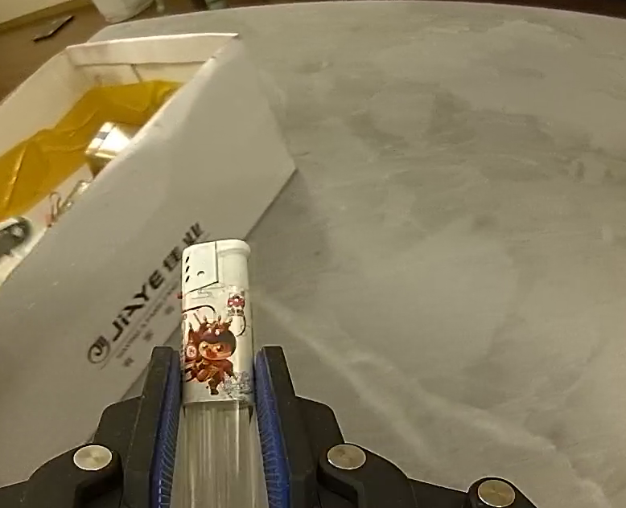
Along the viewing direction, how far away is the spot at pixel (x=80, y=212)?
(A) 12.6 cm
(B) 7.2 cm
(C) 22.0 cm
(C) 22.0 cm
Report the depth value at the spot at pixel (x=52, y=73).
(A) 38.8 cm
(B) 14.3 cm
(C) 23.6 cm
(A) 38.8 cm
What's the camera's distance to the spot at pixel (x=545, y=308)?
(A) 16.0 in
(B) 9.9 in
(B) 9.9 in
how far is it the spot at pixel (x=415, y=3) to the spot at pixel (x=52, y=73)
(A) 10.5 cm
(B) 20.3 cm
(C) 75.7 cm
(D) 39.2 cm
(D) 39.2 cm
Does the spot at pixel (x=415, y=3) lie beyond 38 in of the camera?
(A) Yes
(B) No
(B) No
